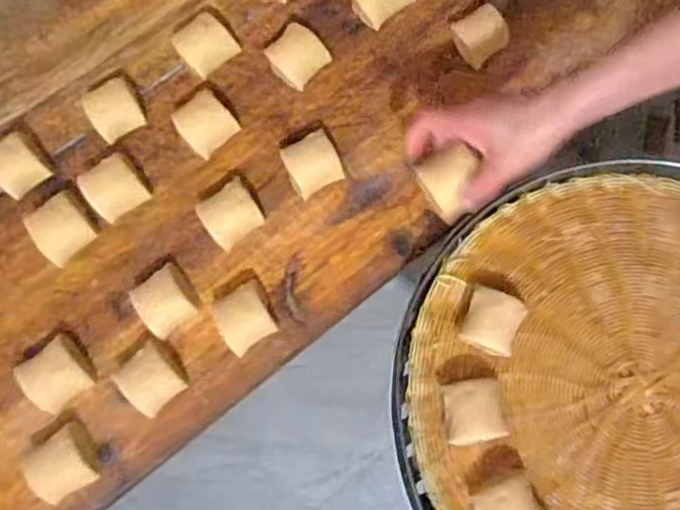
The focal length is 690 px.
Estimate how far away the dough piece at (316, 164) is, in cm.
72.7
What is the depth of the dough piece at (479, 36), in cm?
78.6
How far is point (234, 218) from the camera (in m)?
0.695
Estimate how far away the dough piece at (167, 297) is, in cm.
68.5
